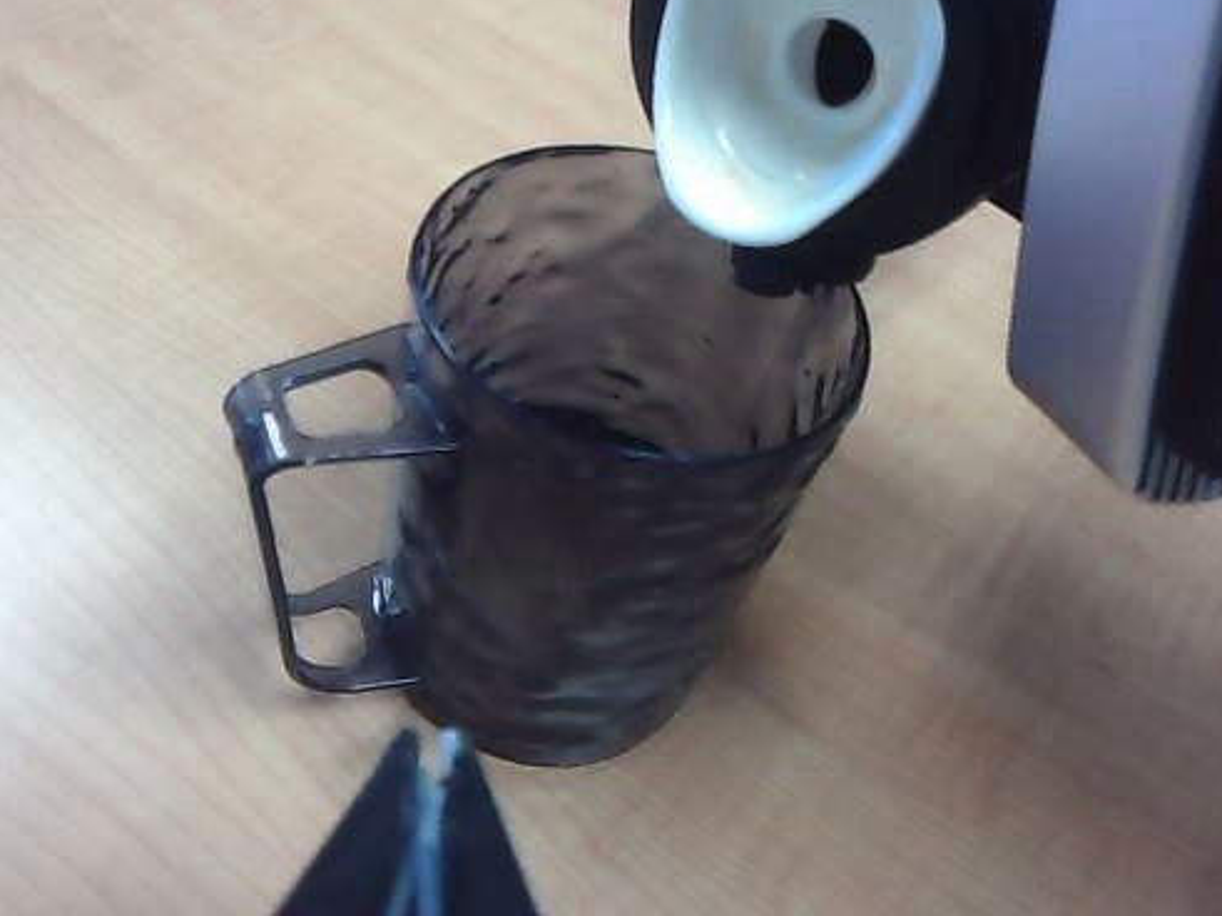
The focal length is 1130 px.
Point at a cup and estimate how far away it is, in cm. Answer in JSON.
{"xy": [618, 419], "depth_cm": 25.0}
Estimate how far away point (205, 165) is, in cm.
33.6
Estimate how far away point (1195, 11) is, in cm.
10.8
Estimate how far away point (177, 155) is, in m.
0.336
